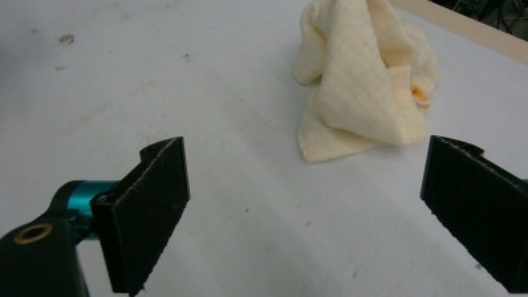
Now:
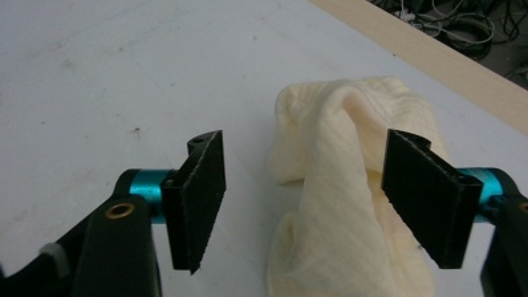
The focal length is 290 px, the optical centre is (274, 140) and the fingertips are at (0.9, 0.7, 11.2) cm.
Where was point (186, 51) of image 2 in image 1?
[221, 6]
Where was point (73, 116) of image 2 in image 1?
[134, 48]
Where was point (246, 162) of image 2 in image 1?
[276, 72]
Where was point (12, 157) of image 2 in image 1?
[89, 74]
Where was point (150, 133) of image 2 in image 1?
[197, 57]
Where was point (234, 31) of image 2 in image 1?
out of view
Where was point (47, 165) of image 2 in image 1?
[117, 78]
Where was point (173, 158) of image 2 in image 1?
[218, 72]
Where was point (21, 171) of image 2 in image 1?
[98, 82]
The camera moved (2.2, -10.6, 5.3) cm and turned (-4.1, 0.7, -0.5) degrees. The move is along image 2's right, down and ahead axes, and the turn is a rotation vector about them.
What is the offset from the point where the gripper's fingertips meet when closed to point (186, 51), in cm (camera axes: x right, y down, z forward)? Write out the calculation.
Match in image 1: (221, 6)
Lens distortion: small
Corrected for the turn = (221, 6) rotated by (4.1, -0.7, 0.5) degrees = (217, -21)
Parallax in y = -21 - 51 = -72 px
Pixels from centre = -21 - 140 = -161 px
Depth = (focal length · move down - pixels from centre · move ahead) / parallax = (290 · (-10.6) - (-161) · 5.3) / (-72) = (-3074 - (-853.3)) / (-72) = -2220.7 / (-72) = 30.8 cm
Right of the camera = (x - centre x) · depth / focal length = (186 - 274) · 30.8 / 290 = -9.3 cm
Down from the camera = (y - centre y) · depth / focal length = (51 - 140) · 30.8 / 290 = -9.5 cm
From the fingertips = (right, down, depth) - fingertips = (-9.3, -9.5, 30.8) - (0.9, 0.7, 11.2) = (-10.2, -10.2, 19.6) cm
Would the fingertips close on that exact spot? no
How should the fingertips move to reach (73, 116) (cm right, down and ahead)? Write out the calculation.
Match in image 1: (134, 48)
Lens distortion: small
Corrected for the turn = (134, 48) rotated by (4.1, -0.7, 0.5) degrees = (127, 23)
Parallax in y = 23 - 116 = -93 px
Pixels from centre = 23 - 140 = -117 px
Depth = (focal length · move down - pixels from centre · move ahead) / parallax = (290 · (-10.6) - (-117) · 5.3) / (-93) = (-3074 - (-620.1)) / (-93) = -2453.9 / (-93) = 26.4 cm
Right of the camera ≈ -18.5 cm
Down from the camera ≈ -2.2 cm
From the fingertips = (right, down, depth) - fingertips = (-18.5, -2.2, 26.4) - (0.9, 0.7, 11.2) = (-19.4, -2.9, 15.2) cm
Would the fingertips close on that exact spot? no
